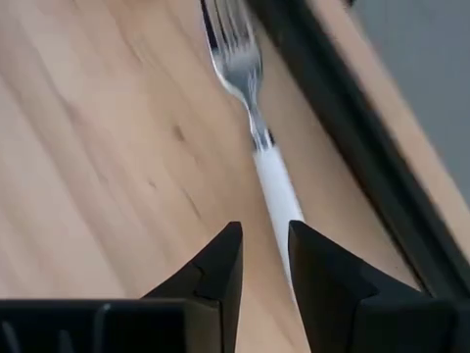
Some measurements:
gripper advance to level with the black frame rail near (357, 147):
2 in.
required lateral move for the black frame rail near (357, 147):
Right.
